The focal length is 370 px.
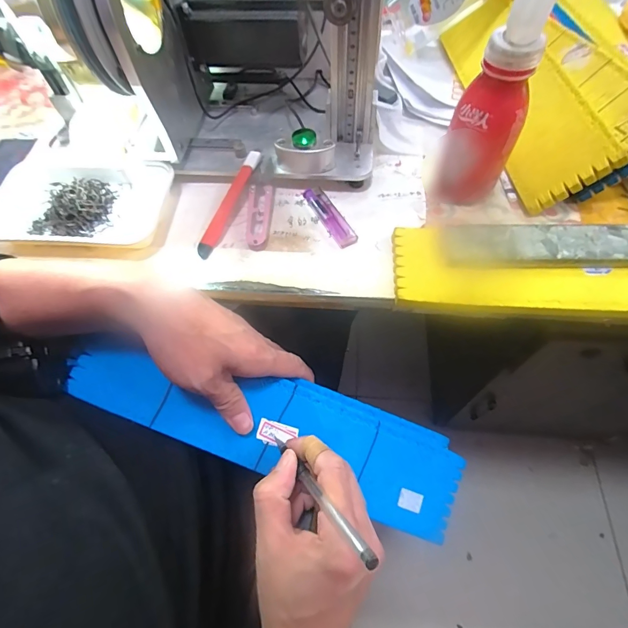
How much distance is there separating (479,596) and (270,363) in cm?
78.0

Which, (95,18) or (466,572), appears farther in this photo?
(466,572)

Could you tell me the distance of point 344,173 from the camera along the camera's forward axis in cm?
36.3

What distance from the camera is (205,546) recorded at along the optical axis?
27.8 centimetres

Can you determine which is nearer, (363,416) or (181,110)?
(363,416)

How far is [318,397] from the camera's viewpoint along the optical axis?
0.324 meters

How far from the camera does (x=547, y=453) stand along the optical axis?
2.808 ft

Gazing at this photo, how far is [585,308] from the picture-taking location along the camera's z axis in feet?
0.934

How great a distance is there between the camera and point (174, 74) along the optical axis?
34.6 cm

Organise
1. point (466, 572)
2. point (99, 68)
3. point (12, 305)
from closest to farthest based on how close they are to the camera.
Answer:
point (12, 305)
point (99, 68)
point (466, 572)

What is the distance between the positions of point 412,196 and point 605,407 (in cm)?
56.6

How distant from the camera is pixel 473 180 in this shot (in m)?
0.344

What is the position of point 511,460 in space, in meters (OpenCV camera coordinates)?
(0.466, 0.345, 0.862)

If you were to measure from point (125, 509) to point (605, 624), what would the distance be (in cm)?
91.1

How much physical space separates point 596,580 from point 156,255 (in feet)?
3.222

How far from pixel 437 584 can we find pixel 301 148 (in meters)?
0.869

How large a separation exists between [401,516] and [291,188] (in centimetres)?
32.3

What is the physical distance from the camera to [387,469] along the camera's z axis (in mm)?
319

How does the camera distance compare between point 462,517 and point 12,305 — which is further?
point 462,517

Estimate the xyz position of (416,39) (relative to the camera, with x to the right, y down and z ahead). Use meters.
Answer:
(0.139, -0.371, 0.495)

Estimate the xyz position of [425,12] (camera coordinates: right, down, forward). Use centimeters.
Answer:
(13.2, -35.8, 43.4)

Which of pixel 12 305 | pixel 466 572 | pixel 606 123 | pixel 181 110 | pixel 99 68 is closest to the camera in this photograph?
pixel 12 305

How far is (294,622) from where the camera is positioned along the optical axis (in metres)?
0.225
